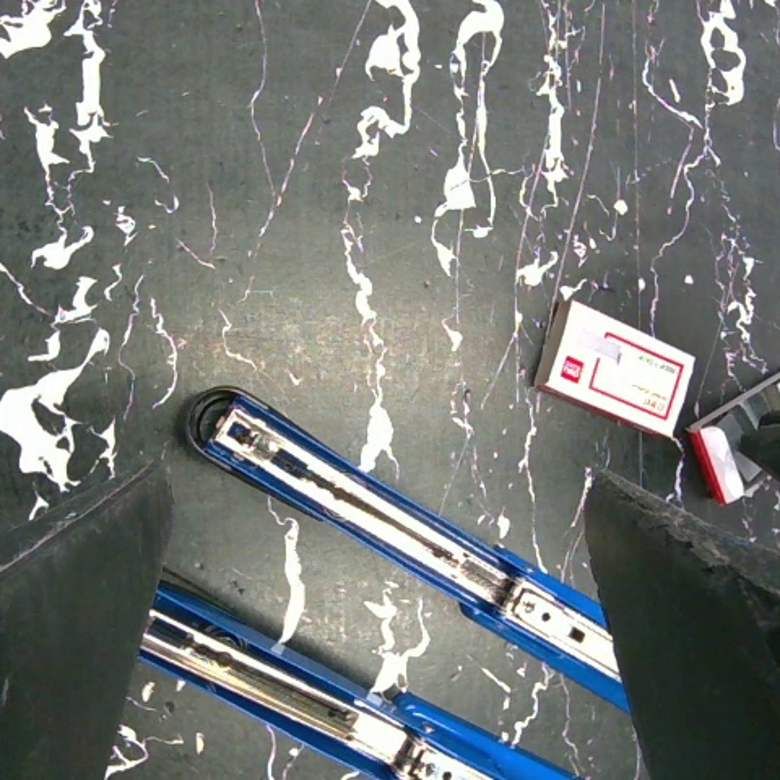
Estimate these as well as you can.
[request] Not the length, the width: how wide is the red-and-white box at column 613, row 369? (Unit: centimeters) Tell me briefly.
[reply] 3.9 cm wide.
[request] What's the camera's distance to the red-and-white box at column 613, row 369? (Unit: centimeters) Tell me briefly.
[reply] Roughly 30.5 cm from the viewpoint.
